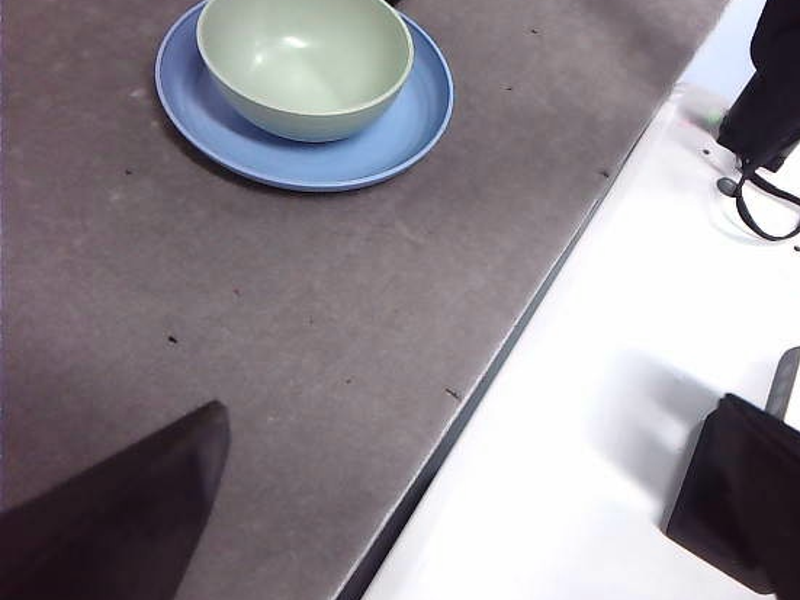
From the camera's perspective, if the gripper moves sideways to knock the white platform aside, is the gripper side closest to the white platform its left or right?
Options: left | right
-> right
I want a half-size crop that excludes the white platform. Which half do I discard, right or left?
Options: left | right
-> right
